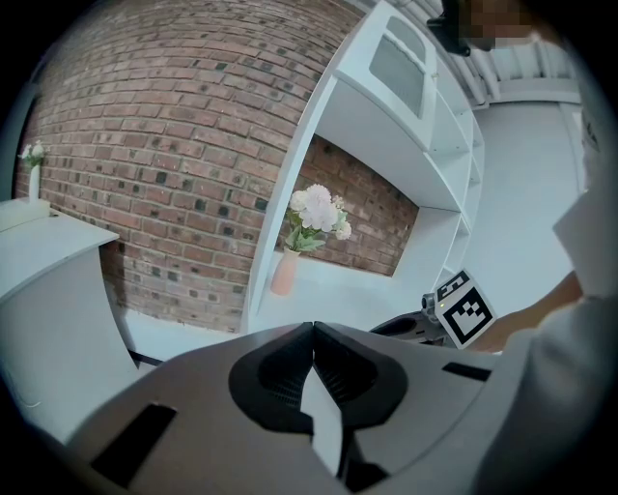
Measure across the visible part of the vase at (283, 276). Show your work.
Physical size ~ 12.4 cm
Opposite edges: (278, 294), (292, 251)
Apparent size = sqrt((292 - 278)**2 + (294 - 251)**2) = 45 px
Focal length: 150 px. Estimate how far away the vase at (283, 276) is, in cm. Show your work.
Depth = focal length * physical size / apparent size = 150 * 12.4 / 45 = 41.3 cm
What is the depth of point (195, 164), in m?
0.372
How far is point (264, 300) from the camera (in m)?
0.343
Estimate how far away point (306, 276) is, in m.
0.555
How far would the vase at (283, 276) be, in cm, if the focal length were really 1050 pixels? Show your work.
Depth = focal length * physical size / apparent size = 1050 * 12.4 / 45 = 289.3 cm
